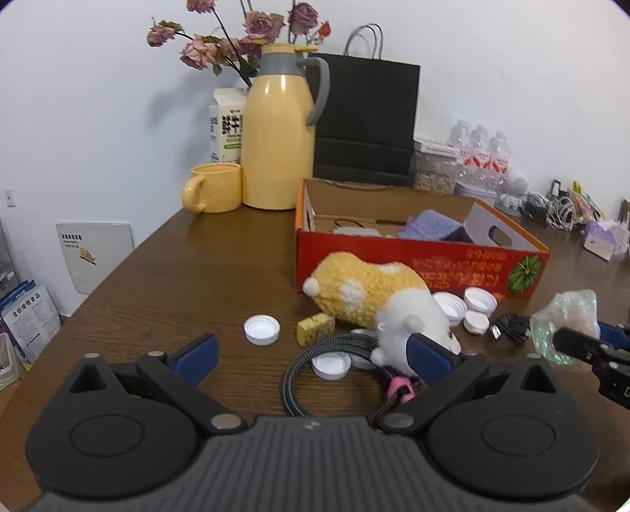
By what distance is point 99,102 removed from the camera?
2.091 feet

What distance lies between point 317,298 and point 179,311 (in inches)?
5.52

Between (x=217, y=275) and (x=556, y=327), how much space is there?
343 mm

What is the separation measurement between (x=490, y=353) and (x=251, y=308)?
0.780ft

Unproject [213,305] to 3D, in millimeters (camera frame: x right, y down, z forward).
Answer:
(-100, 43, 281)

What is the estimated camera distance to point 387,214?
0.50 m

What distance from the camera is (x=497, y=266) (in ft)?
0.97

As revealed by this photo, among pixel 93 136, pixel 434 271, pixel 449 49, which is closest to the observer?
pixel 434 271

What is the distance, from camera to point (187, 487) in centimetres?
3.7

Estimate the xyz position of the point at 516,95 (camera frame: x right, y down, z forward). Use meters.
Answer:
(0.586, -0.485, 0.593)

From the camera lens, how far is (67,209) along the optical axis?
0.81m

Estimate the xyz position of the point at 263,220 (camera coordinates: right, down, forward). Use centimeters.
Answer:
(-8.3, -7.1, 48.6)

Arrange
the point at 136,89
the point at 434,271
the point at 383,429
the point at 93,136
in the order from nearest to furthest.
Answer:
the point at 383,429 → the point at 434,271 → the point at 136,89 → the point at 93,136

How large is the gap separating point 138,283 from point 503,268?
431 millimetres

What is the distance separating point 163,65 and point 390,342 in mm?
872

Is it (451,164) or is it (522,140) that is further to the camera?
(522,140)

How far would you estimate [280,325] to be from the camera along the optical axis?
0.863 feet

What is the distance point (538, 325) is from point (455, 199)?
0.36m

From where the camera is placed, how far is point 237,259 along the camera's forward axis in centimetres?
36.8

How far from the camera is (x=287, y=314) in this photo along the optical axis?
277 millimetres

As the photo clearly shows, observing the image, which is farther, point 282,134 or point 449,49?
point 449,49

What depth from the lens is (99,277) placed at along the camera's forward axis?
93.7cm

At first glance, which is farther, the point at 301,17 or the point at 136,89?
the point at 136,89
